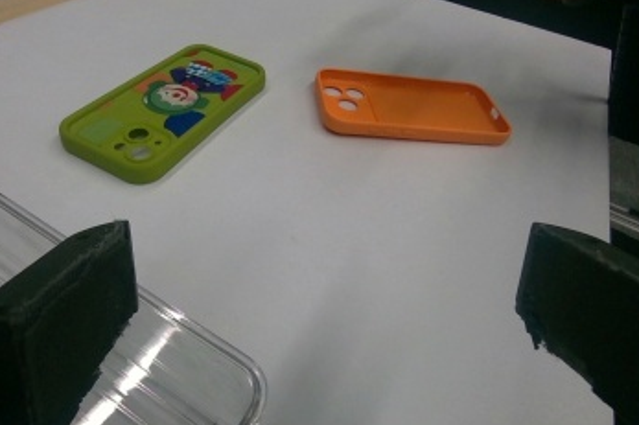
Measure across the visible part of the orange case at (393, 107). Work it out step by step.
Real size ~ 15.7 cm
Endpoints: (318, 99), (505, 119)
Size in the image = sqrt((505 - 318)**2 + (119 - 99)**2) = 188 px
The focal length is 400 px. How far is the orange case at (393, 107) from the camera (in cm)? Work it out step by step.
Depth = focal length * real size / size in the image = 400 * 15.7 / 188 = 33.4 cm
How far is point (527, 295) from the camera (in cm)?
8.4
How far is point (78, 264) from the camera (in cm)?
6.7
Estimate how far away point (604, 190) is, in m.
0.297
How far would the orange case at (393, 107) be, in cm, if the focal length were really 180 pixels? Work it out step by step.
Depth = focal length * real size / size in the image = 180 * 15.7 / 188 = 15.0 cm
